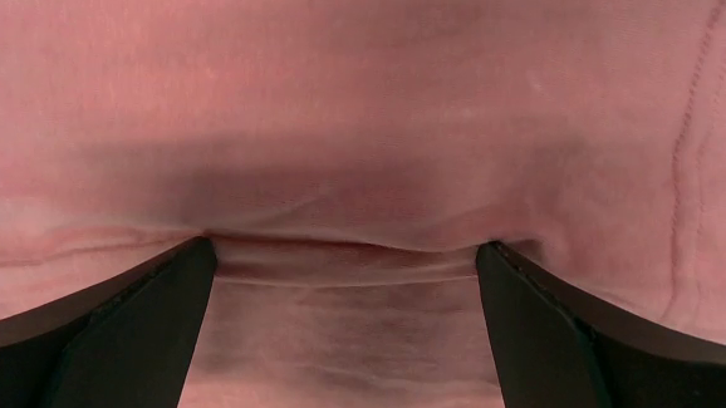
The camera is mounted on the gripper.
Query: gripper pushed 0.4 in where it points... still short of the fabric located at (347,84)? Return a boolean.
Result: True
